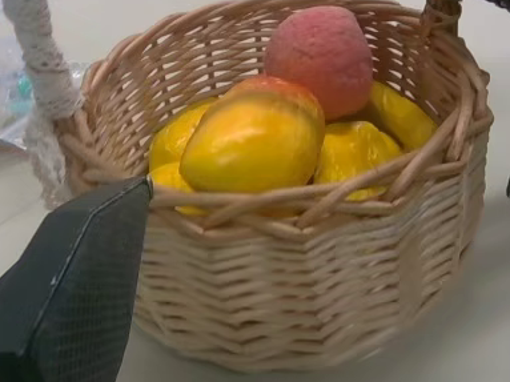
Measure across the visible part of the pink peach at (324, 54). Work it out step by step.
Physical span ~ 5.9 cm
Edge pixels: (281, 22), (371, 89)
Span in the image = sqrt((371 - 281)**2 + (89 - 22)**2) = 112 px
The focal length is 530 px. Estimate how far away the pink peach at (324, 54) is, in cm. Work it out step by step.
Depth = focal length * physical span / span in the image = 530 * 5.9 / 112 = 27.9 cm
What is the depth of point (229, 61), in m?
0.330
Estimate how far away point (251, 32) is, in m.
0.316
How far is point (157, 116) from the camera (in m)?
0.310
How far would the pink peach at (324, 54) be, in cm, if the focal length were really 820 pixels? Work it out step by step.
Depth = focal length * physical span / span in the image = 820 * 5.9 / 112 = 43.2 cm
